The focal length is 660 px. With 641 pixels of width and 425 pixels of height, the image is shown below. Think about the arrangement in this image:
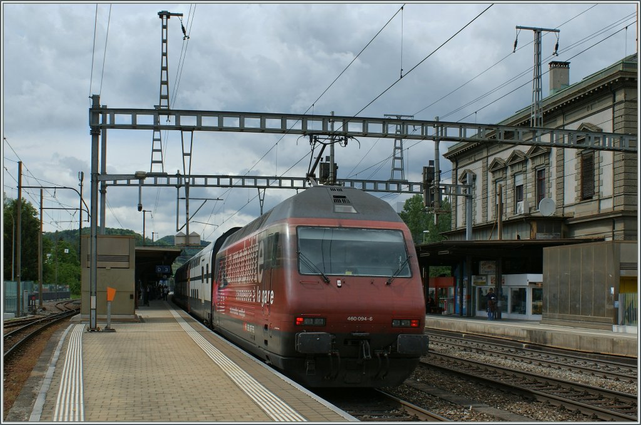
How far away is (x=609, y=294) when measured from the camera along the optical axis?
78.0 feet

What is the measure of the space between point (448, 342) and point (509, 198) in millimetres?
26660

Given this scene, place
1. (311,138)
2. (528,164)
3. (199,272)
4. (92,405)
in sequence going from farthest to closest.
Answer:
(528,164)
(199,272)
(311,138)
(92,405)

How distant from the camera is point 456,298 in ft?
128

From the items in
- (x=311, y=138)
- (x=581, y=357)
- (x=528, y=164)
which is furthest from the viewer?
(x=528, y=164)

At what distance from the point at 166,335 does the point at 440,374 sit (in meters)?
9.22

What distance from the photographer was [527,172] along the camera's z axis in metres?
44.2

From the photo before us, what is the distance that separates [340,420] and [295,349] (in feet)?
9.63

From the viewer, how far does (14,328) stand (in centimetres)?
2725

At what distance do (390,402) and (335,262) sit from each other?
242 centimetres

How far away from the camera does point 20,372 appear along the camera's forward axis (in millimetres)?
14344

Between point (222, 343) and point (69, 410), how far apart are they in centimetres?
922

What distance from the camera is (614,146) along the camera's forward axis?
26156 mm

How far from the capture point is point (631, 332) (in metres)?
22.3

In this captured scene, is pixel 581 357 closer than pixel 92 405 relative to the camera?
No

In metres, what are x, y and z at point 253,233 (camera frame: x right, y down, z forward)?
(-1.45, 0.45, 14.30)

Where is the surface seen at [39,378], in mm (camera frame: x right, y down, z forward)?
(-5117, 3035, 12086)

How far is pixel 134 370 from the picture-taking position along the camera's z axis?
39.4 ft

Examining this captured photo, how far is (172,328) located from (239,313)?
8605 millimetres

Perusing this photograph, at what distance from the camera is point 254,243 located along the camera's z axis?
1375 cm

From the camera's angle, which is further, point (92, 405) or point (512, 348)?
point (512, 348)

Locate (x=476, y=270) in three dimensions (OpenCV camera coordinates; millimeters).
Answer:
(8416, 3150, 35875)

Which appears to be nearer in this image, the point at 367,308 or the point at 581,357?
the point at 367,308
